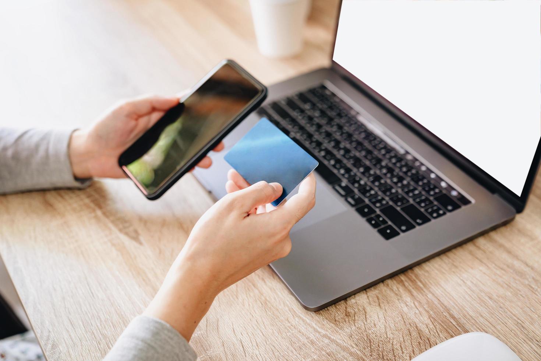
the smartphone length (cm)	16.6
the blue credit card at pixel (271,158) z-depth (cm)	60.0
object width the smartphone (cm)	6.0
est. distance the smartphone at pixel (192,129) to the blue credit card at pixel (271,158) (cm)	11.6
